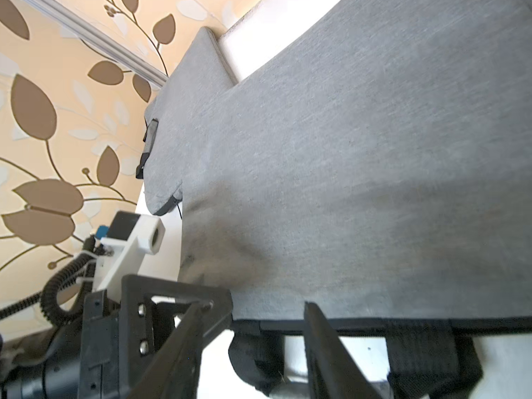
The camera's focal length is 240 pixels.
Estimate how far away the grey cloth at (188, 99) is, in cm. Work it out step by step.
True span ≈ 36.2 cm
Edge pixels: (145, 193), (215, 42)
Span in pixels = sqrt((215 - 145)^2 + (193 - 42)^2) = 166 px
Distance from the camera = focal length * true span / span in pixels = 240 * 36.2 / 166 = 52.3 cm
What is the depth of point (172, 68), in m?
0.732
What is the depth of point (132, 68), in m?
0.755
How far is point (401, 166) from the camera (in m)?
0.180
